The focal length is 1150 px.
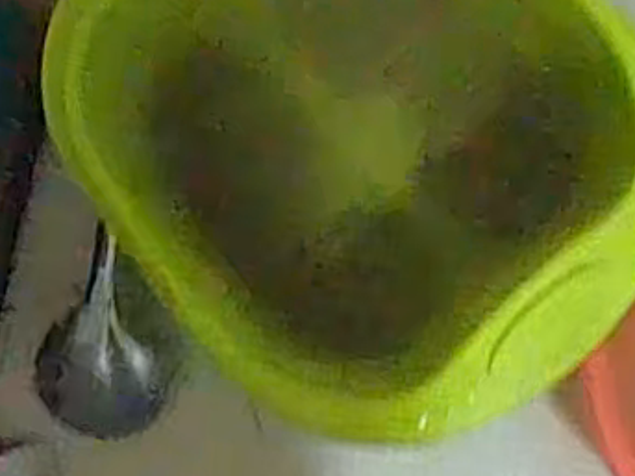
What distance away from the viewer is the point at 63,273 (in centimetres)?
92.9

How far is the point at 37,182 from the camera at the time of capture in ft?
3.052

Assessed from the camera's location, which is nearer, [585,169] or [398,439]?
[585,169]

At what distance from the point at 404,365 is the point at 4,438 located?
12.44 inches

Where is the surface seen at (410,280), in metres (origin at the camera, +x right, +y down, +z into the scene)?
(0.073, 0.034, 0.908)

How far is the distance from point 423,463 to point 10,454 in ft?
1.065

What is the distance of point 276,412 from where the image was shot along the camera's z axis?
93.8 cm

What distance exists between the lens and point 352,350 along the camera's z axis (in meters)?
0.921

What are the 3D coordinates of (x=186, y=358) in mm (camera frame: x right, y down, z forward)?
(-105, 97, 938)

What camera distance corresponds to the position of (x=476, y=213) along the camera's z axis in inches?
35.10

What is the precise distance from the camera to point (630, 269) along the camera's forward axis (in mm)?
713

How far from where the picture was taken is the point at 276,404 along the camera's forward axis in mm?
932

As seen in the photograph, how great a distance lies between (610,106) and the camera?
709 mm

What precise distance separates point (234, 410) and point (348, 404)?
9.3 centimetres

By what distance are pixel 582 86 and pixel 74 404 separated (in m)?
0.470

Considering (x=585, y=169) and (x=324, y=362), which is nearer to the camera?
(x=585, y=169)

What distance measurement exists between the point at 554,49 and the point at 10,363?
487 mm

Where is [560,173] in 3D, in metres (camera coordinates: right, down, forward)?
(0.159, -0.042, 0.748)

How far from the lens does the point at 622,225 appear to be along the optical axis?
2.337ft

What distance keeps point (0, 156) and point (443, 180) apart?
0.347m
